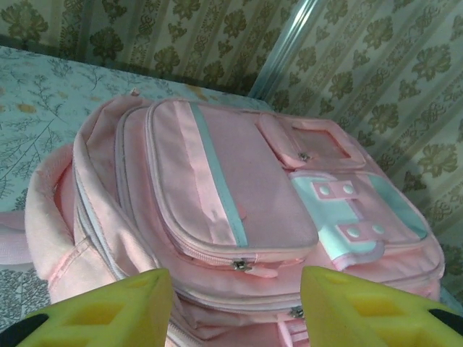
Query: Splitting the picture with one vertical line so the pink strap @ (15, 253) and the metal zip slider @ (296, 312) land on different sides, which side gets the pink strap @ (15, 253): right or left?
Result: left
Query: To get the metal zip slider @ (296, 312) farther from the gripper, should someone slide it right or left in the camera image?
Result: right
